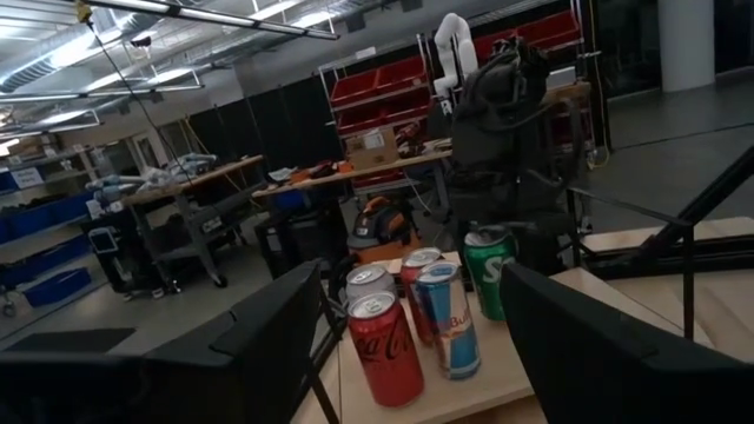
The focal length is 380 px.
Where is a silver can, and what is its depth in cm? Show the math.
Pixel: (370, 280)
Edges: (347, 286), (392, 278)
Span in pixels = √((392 − 347)² + (286 − 278)²) = 46 px
Real span ≈ 5.9 cm
Distance = focal length × real span / span in pixels = 380 × 5.9 / 46 = 48.7 cm
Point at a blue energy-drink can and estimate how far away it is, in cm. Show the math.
Pixel: (441, 290)
Edges: (433, 264), (465, 377)
Span in pixels = √((465 − 433)² + (377 − 264)²) = 117 px
Real span ≈ 13.8 cm
Distance = focal length × real span / span in pixels = 380 × 13.8 / 117 = 44.8 cm
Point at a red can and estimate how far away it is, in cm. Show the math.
Pixel: (378, 323)
Edges: (360, 358), (412, 341)
Span in pixels = √((412 − 360)² + (358 − 341)²) = 55 px
Real span ≈ 6.1 cm
Distance = focal length × real span / span in pixels = 380 × 6.1 / 55 = 42.1 cm
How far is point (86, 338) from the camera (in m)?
3.20
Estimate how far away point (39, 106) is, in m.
4.68
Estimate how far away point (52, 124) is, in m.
4.75
